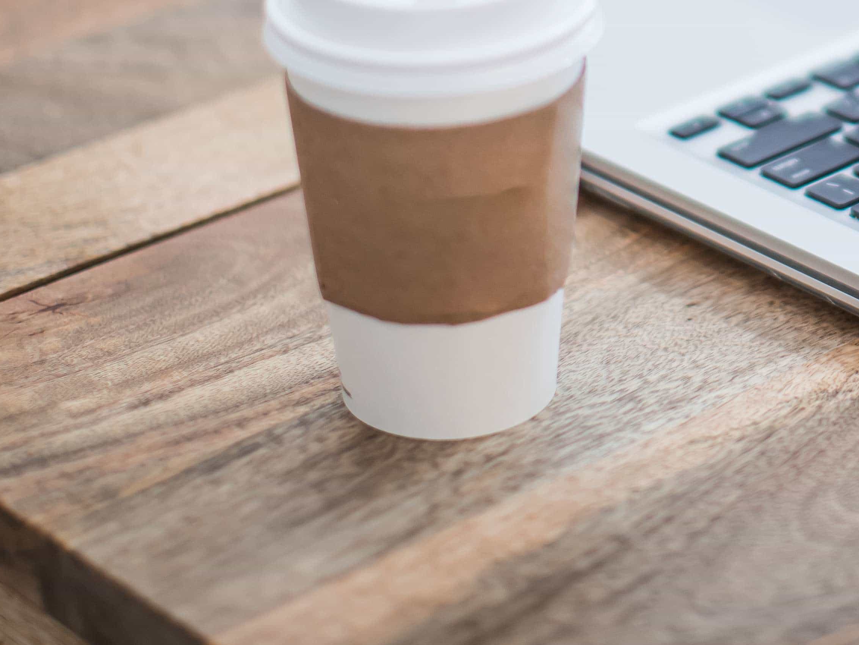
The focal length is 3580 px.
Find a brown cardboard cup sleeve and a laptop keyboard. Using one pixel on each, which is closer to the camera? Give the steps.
Brown cardboard cup sleeve: at (440, 211), depth ≈ 90.3 cm
Laptop keyboard: at (853, 132), depth ≈ 107.8 cm
Comparison: 90.3 < 107.8
Answer: brown cardboard cup sleeve
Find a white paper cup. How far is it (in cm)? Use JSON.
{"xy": [432, 70], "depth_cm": 87.8}
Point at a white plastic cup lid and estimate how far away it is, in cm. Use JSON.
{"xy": [432, 2], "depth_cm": 88.1}
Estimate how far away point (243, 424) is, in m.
0.965
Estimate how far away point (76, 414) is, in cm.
97.0
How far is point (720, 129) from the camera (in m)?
1.087
